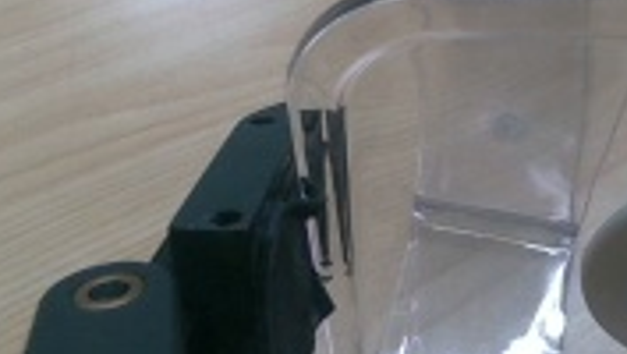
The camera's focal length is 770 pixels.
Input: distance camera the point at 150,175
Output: Depth: 23.8cm.
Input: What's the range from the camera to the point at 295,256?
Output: About 9.2cm.
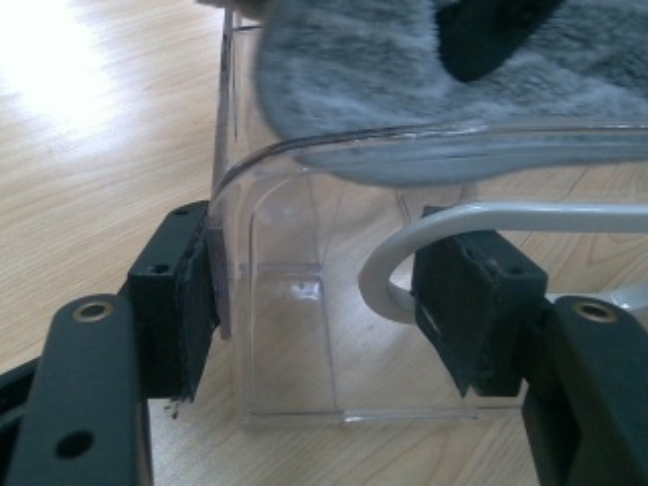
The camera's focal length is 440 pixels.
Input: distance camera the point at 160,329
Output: Depth: 7.8cm.
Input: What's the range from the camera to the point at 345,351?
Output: About 20.1cm.
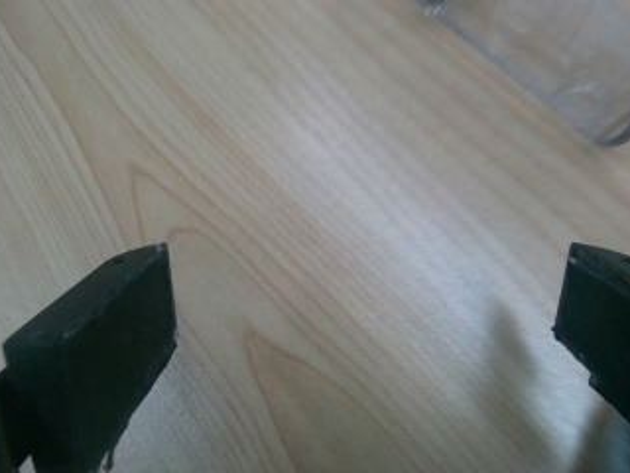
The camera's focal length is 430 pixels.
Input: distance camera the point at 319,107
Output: Depth: 14.9cm.
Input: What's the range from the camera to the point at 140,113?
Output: About 15.8cm.
